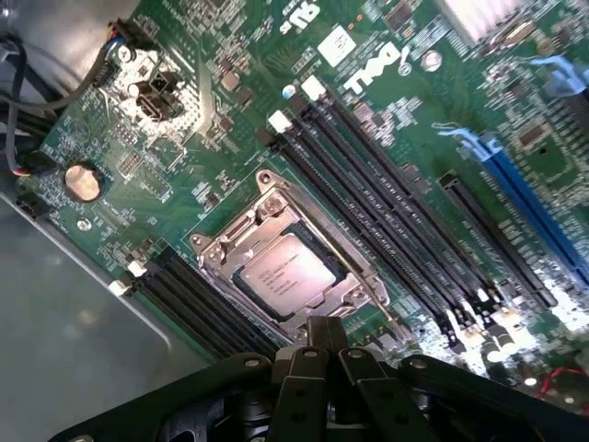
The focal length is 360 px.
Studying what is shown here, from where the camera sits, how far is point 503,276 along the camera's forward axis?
189 mm

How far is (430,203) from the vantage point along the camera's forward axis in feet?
0.590

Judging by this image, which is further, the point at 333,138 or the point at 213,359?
the point at 213,359

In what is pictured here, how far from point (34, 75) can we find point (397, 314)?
0.244 metres

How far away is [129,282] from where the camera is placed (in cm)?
20.1

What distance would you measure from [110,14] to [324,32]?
4.27 inches

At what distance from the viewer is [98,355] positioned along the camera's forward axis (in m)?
0.192

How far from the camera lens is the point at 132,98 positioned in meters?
0.180

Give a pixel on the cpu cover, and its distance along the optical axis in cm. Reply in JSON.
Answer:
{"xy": [240, 240], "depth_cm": 19.6}

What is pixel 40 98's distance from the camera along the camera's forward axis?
0.204 m

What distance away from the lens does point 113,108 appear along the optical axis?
0.183 meters

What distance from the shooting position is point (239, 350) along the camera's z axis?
0.232m

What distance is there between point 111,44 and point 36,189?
0.109m

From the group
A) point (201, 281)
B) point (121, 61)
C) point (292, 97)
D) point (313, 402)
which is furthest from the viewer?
point (201, 281)

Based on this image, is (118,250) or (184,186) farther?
(118,250)

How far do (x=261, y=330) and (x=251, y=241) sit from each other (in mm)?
67

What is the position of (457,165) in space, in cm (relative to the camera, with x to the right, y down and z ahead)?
(7.8, -2.8, 17.1)

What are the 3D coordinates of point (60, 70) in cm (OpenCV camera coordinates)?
(-12.6, -8.3, 19.3)
